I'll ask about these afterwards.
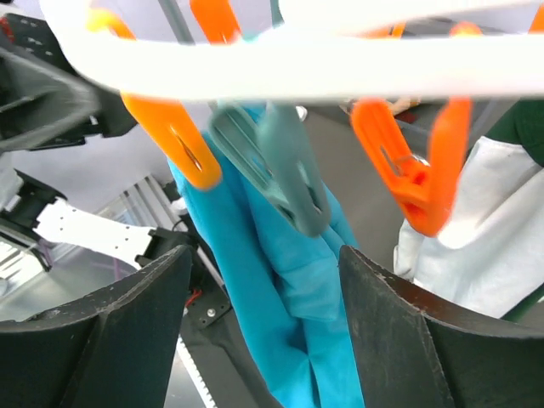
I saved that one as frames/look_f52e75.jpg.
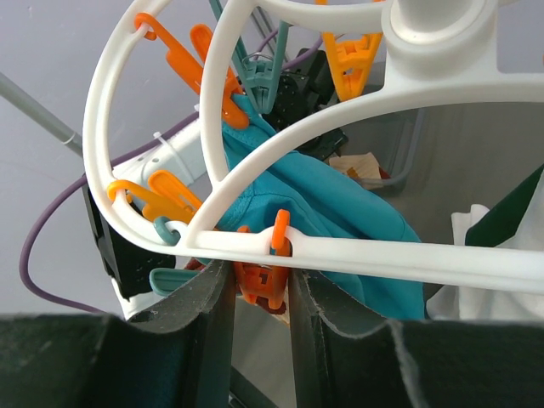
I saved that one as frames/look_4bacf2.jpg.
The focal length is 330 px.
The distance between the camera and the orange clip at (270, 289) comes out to 13 cm.
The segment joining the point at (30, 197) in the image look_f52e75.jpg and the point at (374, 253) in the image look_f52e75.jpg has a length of 59 cm.
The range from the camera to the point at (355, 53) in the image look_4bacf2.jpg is 15 cm.
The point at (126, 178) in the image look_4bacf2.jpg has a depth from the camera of 33 cm.
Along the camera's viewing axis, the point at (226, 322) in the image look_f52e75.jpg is 57 cm out.
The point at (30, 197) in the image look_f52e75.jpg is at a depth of 54 cm.
